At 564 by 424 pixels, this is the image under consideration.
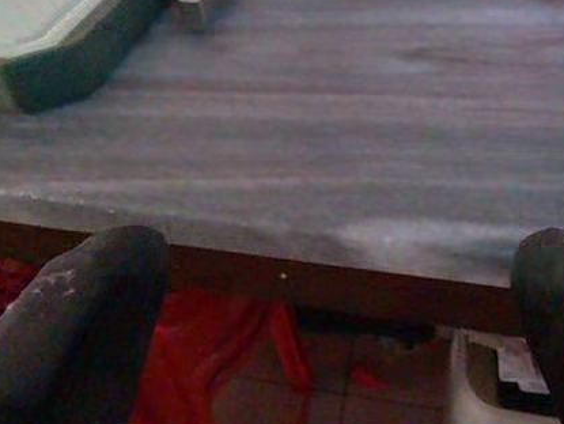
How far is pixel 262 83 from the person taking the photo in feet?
0.743

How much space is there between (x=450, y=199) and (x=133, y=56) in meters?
0.154

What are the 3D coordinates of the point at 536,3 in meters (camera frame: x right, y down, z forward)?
(0.128, -0.105, 0.275)

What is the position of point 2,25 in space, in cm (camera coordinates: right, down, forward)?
(-11.1, -7.4, 22.4)

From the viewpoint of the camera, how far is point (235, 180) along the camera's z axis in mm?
184

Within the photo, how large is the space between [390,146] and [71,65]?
0.125m

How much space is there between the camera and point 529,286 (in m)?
0.094

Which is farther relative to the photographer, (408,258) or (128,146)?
(128,146)

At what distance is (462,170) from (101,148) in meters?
0.126

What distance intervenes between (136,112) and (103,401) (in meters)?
0.158

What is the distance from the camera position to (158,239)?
10.1 centimetres

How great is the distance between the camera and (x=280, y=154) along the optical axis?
193mm

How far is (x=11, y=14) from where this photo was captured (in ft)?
0.758

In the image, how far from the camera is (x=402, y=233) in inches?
6.48

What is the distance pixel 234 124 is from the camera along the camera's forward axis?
207 millimetres

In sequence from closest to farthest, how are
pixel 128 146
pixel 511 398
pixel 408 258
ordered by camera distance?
pixel 408 258, pixel 128 146, pixel 511 398

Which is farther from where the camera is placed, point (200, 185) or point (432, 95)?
point (432, 95)

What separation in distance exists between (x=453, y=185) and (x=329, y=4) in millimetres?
142

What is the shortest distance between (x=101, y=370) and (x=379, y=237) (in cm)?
10.7

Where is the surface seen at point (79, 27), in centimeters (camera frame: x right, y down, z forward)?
(-8.0, -7.2, 22.2)

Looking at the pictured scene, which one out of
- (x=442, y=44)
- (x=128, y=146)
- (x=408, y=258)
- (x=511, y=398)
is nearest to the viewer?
(x=408, y=258)

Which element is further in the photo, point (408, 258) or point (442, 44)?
point (442, 44)

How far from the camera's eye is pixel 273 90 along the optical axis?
0.222 metres
